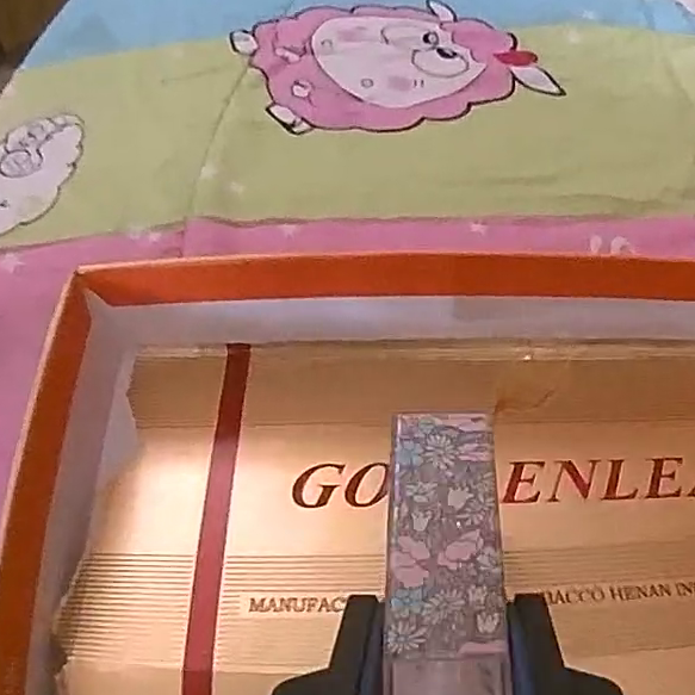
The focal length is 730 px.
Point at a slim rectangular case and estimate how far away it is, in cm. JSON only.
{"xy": [442, 538], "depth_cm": 12.0}
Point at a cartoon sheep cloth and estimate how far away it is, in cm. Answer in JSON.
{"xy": [458, 156], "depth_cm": 23.4}
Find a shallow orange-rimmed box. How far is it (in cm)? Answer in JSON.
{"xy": [64, 454], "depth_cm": 14.8}
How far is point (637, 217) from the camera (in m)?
0.223
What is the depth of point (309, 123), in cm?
24.1
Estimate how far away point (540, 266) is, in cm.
16.7
